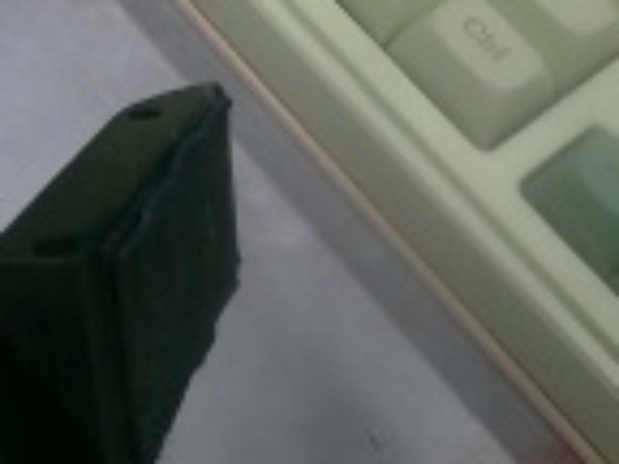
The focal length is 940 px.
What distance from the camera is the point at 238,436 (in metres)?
0.138

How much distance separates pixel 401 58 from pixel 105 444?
0.089 metres

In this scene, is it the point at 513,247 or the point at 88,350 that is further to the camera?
the point at 513,247

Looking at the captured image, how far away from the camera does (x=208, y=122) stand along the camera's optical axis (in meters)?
0.091

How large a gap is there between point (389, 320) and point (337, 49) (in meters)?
0.043

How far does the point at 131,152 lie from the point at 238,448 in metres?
0.065

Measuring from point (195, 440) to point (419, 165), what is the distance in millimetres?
50

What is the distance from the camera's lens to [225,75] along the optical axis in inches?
6.45

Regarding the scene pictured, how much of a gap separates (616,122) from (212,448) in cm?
7.9

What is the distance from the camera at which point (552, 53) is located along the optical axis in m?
0.145

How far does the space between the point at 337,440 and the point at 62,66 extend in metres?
0.075

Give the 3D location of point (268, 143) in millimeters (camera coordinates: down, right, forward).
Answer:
(-15, -6, 159)

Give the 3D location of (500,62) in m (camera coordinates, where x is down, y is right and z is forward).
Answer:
(-0.026, 0.030, 0.140)

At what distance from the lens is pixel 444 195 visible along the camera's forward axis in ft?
0.455

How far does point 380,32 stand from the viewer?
0.146 metres

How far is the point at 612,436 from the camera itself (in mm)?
133

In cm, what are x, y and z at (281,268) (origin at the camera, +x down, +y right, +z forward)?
(0.5, -0.4, 15.0)

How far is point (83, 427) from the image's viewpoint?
7.2 cm

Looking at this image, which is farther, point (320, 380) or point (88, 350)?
point (320, 380)

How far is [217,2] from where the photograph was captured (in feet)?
0.513
